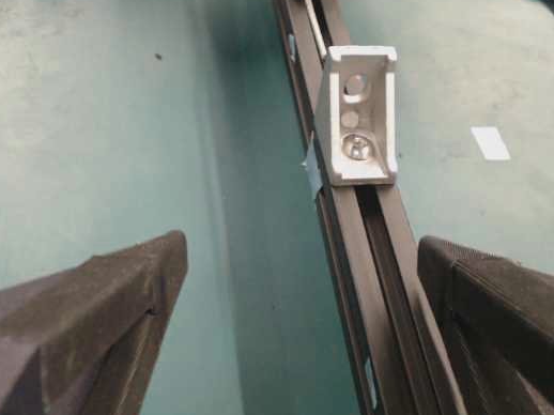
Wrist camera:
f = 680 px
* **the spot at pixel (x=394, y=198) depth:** 0.187 metres.
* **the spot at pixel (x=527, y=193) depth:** 0.246 metres.
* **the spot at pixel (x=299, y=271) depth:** 0.213 metres.
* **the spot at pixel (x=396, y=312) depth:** 0.167 metres.
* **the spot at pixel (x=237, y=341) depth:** 0.195 metres.
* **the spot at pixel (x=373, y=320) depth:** 0.162 metres.
